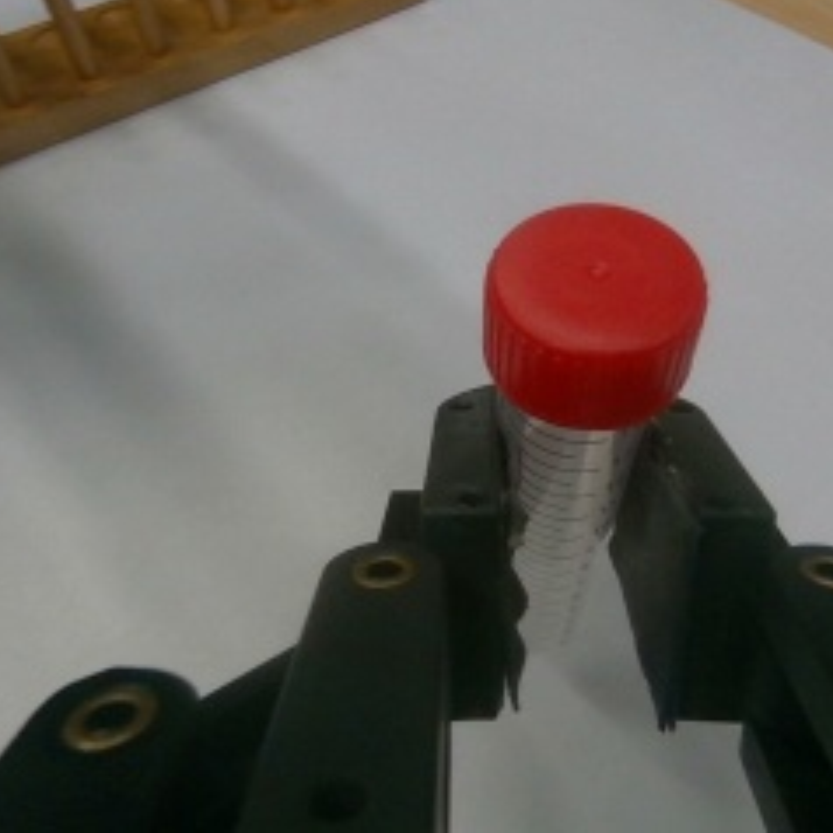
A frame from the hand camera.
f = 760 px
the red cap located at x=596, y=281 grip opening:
17 millimetres
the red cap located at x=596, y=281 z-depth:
63 millimetres
